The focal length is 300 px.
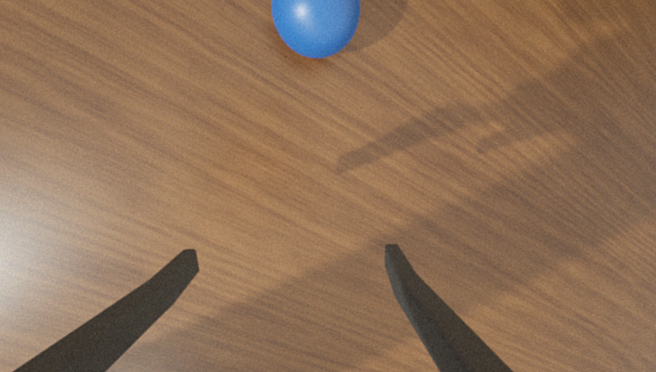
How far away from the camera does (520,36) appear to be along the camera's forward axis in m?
0.206

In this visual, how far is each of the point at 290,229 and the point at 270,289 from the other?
4.2 cm

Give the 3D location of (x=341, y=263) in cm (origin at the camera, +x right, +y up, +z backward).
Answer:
(1.0, -5.2, -20.2)

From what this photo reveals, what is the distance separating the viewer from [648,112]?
0.243 meters

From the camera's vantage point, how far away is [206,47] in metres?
0.164

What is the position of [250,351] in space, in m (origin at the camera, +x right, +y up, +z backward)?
(-0.051, -0.109, -0.198)

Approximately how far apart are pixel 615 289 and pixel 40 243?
0.437 meters

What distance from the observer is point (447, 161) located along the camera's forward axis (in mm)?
208

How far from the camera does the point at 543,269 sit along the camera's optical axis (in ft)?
0.803

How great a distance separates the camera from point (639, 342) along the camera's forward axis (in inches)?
11.40

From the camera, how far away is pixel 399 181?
20.2 cm

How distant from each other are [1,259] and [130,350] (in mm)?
82

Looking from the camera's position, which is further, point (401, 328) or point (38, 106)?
point (401, 328)

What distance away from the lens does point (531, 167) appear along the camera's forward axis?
0.740ft

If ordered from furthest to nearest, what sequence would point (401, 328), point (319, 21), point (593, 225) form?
point (593, 225), point (401, 328), point (319, 21)

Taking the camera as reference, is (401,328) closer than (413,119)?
No

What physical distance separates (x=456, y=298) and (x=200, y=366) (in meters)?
0.187
